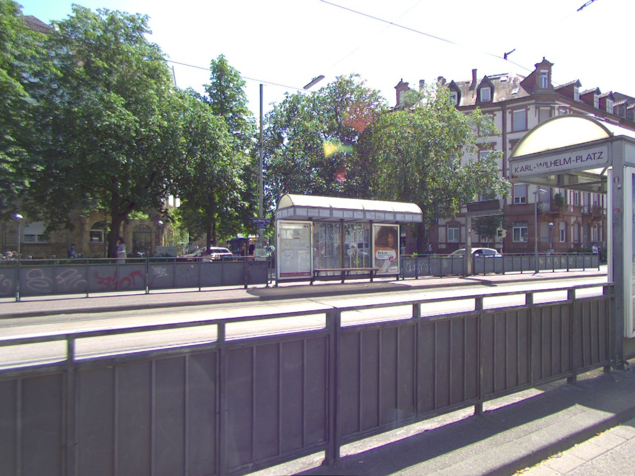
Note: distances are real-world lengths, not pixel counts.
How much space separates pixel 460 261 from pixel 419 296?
6.90 meters

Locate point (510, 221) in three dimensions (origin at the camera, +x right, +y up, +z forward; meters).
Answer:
(19.92, 1.60, 40.22)

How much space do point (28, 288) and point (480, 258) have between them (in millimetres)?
16887

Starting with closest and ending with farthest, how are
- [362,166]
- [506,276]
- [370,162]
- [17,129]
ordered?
[506,276], [17,129], [362,166], [370,162]

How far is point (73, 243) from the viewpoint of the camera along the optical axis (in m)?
34.0

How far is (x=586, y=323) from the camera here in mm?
4117

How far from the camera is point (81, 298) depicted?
10.2m

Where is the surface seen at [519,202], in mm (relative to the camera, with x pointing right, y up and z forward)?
(20481, 3471, 39497)

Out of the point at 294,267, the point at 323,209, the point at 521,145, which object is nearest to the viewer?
the point at 521,145

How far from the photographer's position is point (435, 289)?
13230 mm

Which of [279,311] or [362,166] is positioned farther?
[362,166]

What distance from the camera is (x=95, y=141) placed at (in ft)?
64.8

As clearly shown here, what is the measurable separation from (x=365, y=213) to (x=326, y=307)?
436 centimetres

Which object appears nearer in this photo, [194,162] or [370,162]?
[194,162]

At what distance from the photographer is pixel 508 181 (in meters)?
5.53

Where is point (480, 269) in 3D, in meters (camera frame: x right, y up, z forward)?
(7.58, -1.41, 18.08)

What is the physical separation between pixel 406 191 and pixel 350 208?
564 inches

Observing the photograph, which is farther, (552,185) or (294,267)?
(294,267)

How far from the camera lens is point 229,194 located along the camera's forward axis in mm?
25630

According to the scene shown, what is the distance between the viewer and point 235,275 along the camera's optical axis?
1218 cm

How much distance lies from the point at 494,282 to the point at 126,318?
1322 cm

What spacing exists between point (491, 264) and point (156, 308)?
15.3 meters

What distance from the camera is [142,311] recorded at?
8963mm
